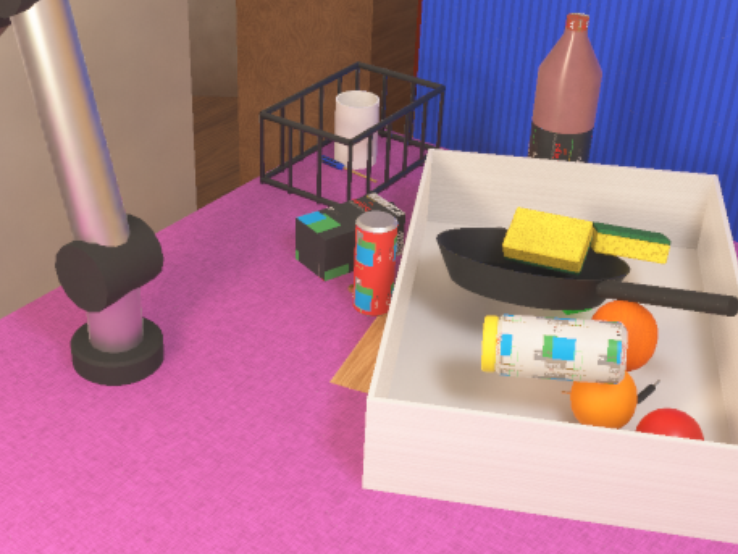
Operator: Which one is more distant from the lens: the jar @ [554, 348] or the sponge @ [548, 241]? Format: JSON
Robot: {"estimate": "sponge"}
Operator: How much distance separates the camera from the surface at [503, 419] (m)? Format: JSON
Robot: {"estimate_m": 1.15}
Operator: Give me the difference in range between the surface at [16, 107] and the surface at [181, 275], the first being farther. Give it in m. Format: JSON
Robot: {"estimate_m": 1.07}
Operator: The surface at [674, 281] nearer to the lens than the surface at [551, 407]? Format: JSON
Robot: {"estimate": false}
Operator: Is the camera closer to the surface at [582, 354] than to the box @ [336, 235]? Format: JSON
Robot: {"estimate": true}
